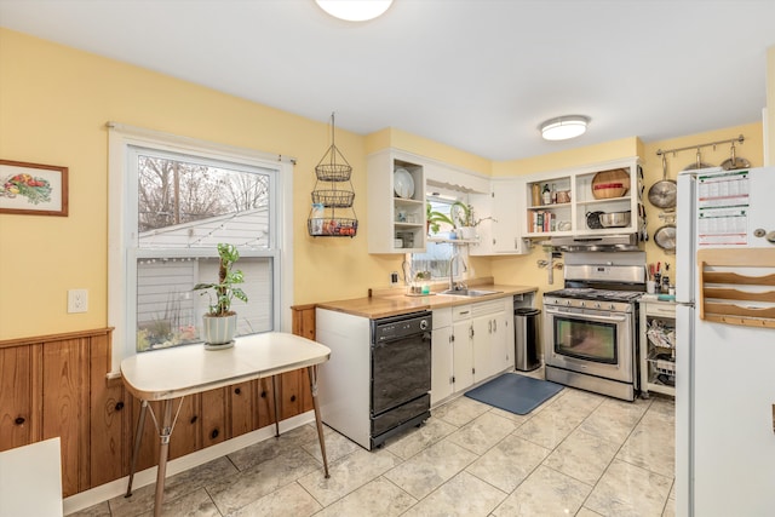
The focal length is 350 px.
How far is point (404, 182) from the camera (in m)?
3.434
